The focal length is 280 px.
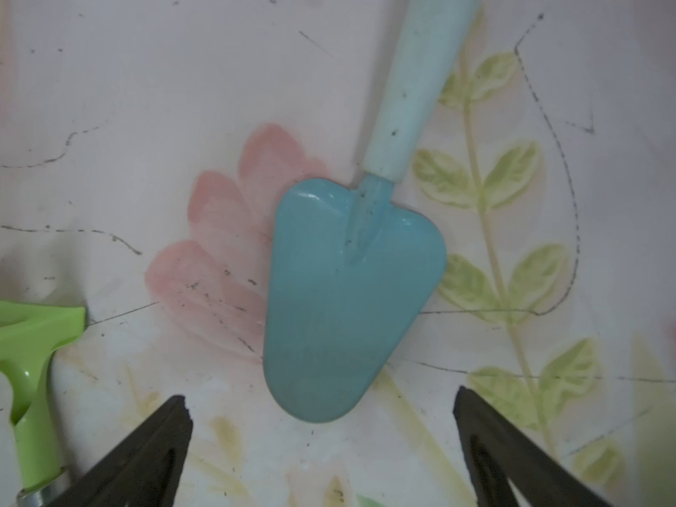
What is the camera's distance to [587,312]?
128mm

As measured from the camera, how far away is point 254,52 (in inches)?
5.09

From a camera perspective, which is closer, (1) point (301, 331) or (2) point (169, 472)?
(2) point (169, 472)

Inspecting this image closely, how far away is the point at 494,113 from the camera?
0.13m

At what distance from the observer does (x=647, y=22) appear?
0.12 meters

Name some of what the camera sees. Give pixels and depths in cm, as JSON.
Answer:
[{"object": "light-blue trowel", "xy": [352, 308], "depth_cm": 12.4}]

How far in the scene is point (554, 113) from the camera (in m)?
0.13

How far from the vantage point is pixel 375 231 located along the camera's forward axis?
0.395 feet

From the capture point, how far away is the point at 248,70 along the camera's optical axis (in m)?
0.13

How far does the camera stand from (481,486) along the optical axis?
8.6 centimetres

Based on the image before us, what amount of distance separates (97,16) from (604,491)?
31.1cm

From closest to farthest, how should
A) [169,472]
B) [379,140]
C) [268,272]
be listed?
[169,472] < [379,140] < [268,272]

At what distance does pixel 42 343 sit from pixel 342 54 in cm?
19.7

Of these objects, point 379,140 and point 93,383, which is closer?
point 379,140

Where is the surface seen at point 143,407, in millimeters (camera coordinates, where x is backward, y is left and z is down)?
(-139, 99, 73)

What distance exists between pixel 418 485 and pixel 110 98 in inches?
8.96

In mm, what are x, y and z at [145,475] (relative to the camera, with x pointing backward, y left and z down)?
(-72, 51, 54)

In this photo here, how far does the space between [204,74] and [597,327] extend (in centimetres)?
20.5
